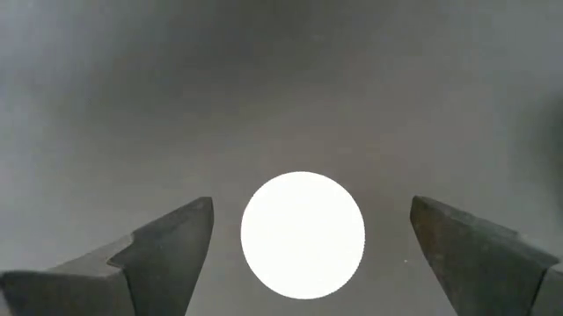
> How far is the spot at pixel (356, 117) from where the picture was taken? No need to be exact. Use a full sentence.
From where the picture was taken, the spot at pixel (356, 117) is about 17 cm away.
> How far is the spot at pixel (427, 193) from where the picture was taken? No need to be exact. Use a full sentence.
From where the picture was taken, the spot at pixel (427, 193) is about 16 cm away.
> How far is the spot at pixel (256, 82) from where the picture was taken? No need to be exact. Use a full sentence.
From where the picture was taken, the spot at pixel (256, 82) is about 19 cm away.
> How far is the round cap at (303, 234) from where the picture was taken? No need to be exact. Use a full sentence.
From where the picture was taken, the round cap at (303, 234) is about 10 cm away.
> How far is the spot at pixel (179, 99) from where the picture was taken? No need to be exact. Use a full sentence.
From where the picture was taken, the spot at pixel (179, 99) is about 19 cm away.
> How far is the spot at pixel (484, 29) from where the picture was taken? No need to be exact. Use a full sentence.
From where the picture was taken, the spot at pixel (484, 29) is about 17 cm away.
